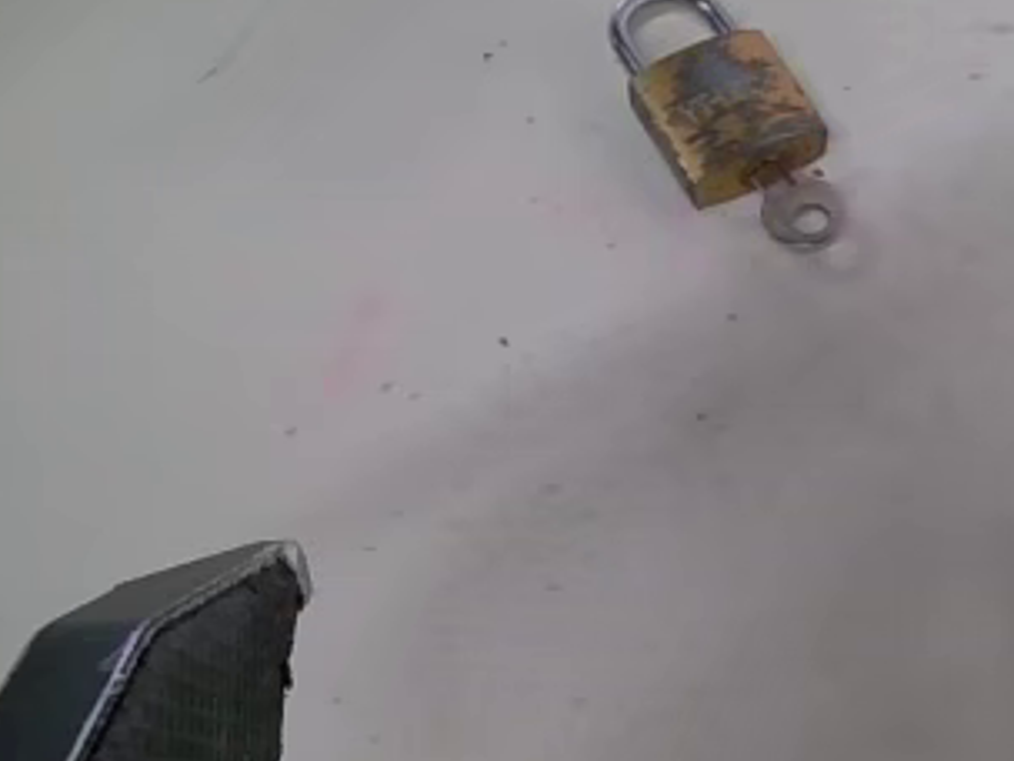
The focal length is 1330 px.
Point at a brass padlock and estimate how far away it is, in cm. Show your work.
Location: (722, 105)
Edges: (664, 158), (793, 75)
Apparent size = √((793 - 664)² + (158 - 75)²) = 153 px
Actual size ≈ 2.4 cm
Distance = focal length · actual size / apparent size = 1330 · 2.4 / 153 = 20.9 cm
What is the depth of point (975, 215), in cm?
20.1
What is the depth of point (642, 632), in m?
0.17
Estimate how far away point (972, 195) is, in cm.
20.3
